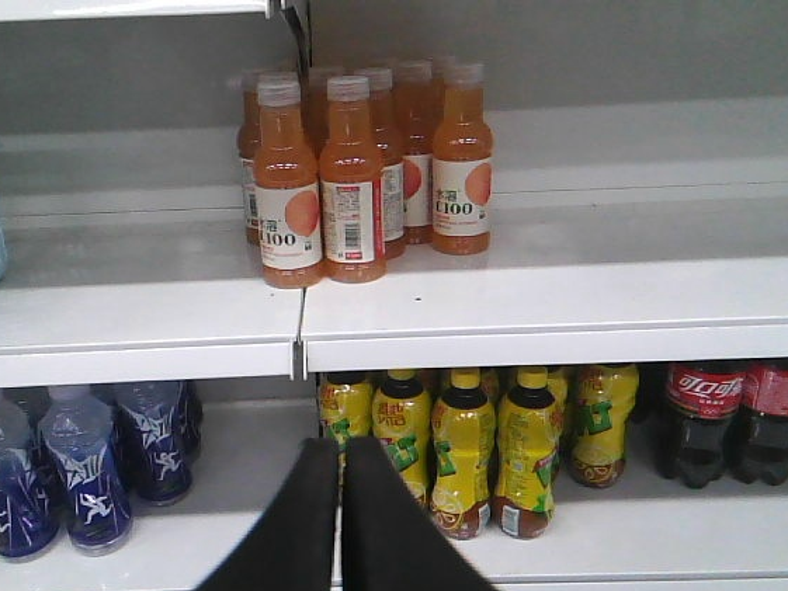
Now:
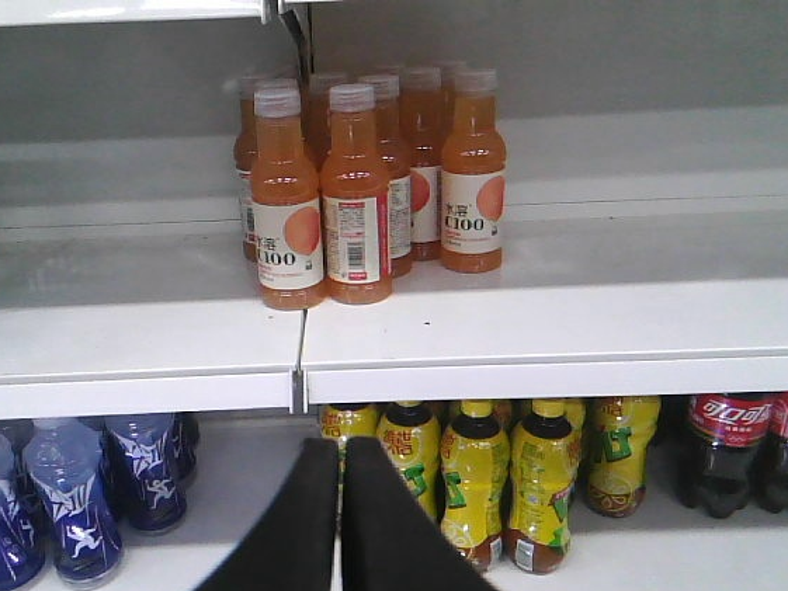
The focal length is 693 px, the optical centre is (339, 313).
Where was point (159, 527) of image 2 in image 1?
[166, 497]
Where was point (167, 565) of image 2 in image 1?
[174, 532]
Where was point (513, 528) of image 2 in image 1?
[500, 495]
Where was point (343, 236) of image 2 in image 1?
[340, 218]
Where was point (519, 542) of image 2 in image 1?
[505, 508]
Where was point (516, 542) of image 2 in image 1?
[502, 508]
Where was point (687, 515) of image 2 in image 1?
[665, 486]
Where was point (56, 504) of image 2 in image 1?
[71, 472]
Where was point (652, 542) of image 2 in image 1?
[632, 510]
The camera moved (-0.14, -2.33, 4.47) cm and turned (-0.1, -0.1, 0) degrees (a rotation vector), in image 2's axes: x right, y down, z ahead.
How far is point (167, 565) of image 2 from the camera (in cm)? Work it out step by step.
Same point in image 1: (174, 532)
Lens distortion: small
Corrected for the turn = (174, 532) rotated by (0.1, 0.1, 0) degrees = (175, 531)
Disparity in y = 531 - 565 = -34 px
Pixels from centre = 531 - 313 = 218 px
Depth = (focal length * move down - pixels from centre * move ahead) / disparity = (693 * (-2.33) - 218 * 4.47) / (-34) = (-1614.69 - 974.46) / (-34) = -2589.15 / (-34) = 76.2 cm
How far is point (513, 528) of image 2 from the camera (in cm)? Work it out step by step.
Same point in image 1: (500, 495)
Lens distortion: small
Corrected for the turn = (500, 495) rotated by (0.1, 0.1, 0) degrees = (501, 494)
Disparity in y = 494 - 528 = -34 px
Pixels from centre = 494 - 313 = 181 px
Depth = (focal length * move down - pixels from centre * move ahead) / disparity = (693 * (-2.33) - 181 * 4.47) / (-34) = (-1614.69 - 809.07) / (-34) = -2423.76 / (-34) = 71.3 cm
